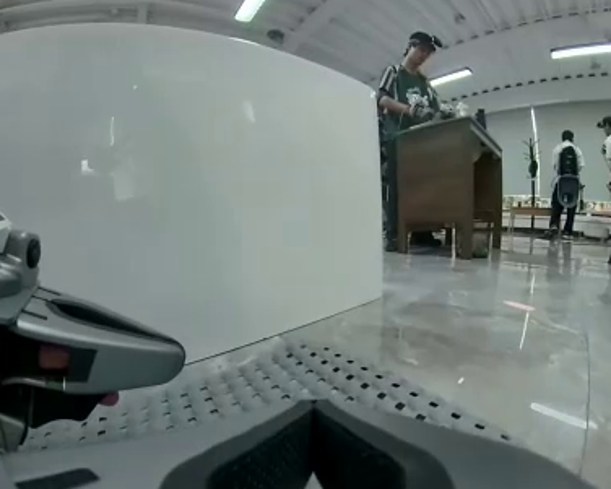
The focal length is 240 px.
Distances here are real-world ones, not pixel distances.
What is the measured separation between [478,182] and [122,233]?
6.952 feet

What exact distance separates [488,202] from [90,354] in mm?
2163

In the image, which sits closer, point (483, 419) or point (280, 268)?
point (483, 419)

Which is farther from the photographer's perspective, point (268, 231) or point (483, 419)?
point (268, 231)

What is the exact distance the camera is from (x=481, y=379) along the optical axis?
256 mm

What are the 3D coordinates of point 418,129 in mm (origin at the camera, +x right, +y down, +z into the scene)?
(648, -690, 1315)

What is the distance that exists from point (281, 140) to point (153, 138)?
0.738ft

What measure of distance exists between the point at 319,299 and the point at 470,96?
6.061 m

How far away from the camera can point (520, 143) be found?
371.8cm

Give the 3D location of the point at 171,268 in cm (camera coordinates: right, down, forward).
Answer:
(-20.7, 3.3, 35.2)

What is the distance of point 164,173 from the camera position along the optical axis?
0.343 meters

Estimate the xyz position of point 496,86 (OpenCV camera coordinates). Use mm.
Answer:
(3735, -3304, 3805)

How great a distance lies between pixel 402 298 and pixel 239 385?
0.497 meters

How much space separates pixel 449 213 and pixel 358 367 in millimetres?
1206

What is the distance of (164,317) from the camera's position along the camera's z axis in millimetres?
344

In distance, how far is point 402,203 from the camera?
1457 millimetres

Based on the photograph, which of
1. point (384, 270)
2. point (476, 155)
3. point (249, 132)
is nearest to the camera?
point (249, 132)

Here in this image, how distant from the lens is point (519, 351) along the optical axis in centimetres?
30.1

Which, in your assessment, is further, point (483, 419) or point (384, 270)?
point (384, 270)

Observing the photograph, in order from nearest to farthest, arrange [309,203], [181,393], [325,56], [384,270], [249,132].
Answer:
[181,393]
[249,132]
[309,203]
[384,270]
[325,56]

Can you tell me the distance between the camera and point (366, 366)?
12.30 inches

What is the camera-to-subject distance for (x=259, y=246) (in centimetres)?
43.9

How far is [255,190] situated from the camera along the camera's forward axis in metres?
0.432
